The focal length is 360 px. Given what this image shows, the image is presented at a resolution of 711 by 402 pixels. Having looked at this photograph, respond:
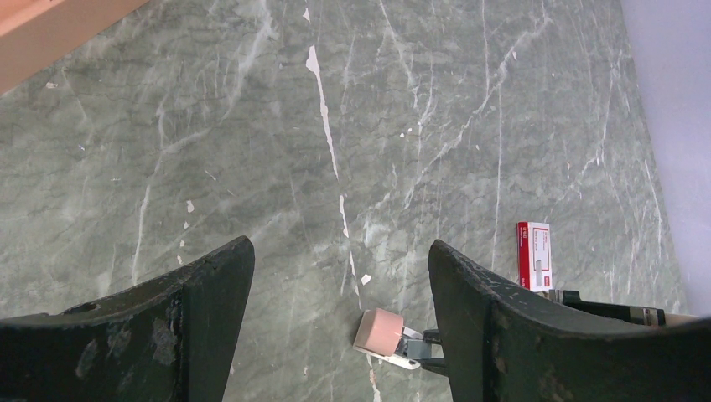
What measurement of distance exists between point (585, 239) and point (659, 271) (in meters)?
0.21

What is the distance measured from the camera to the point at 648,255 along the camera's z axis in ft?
1.72

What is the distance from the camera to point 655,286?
20.46 inches

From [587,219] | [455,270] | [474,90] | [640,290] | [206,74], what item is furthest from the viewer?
[640,290]

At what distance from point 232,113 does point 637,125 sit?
625 mm

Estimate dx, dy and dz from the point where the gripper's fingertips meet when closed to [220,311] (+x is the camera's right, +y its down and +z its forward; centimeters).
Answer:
(-3.6, 1.6, -3.7)

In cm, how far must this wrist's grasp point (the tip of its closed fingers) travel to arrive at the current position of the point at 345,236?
11.2

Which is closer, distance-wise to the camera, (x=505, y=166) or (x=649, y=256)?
(x=505, y=166)

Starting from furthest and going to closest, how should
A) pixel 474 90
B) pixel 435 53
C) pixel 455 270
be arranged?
pixel 474 90 → pixel 435 53 → pixel 455 270

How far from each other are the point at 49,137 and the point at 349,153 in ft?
0.57

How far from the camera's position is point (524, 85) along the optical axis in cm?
41.0

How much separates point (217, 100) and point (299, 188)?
2.97 inches

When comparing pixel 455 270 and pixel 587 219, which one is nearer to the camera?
pixel 455 270

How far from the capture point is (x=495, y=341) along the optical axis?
79 millimetres

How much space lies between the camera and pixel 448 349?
4.58 inches

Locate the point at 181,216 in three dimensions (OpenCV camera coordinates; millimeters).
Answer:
(-99, 8, 206)

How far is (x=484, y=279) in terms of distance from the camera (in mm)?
100

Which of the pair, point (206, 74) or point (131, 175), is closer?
point (131, 175)

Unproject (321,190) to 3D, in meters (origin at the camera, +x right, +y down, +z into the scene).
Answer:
(-0.023, -0.009, 0.255)

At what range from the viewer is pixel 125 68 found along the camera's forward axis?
201 millimetres

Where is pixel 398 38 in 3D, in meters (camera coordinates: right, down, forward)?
(0.039, -0.144, 0.315)

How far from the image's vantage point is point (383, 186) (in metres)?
0.28

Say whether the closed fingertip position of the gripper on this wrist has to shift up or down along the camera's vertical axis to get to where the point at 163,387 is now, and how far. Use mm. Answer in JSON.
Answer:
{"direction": "down", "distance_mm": 23}

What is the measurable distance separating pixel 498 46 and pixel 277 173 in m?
0.30

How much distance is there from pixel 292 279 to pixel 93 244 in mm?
110

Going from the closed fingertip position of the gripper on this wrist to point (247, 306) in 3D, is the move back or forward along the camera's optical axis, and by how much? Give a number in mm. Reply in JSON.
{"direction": "forward", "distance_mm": 69}

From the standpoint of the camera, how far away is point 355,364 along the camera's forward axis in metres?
0.25
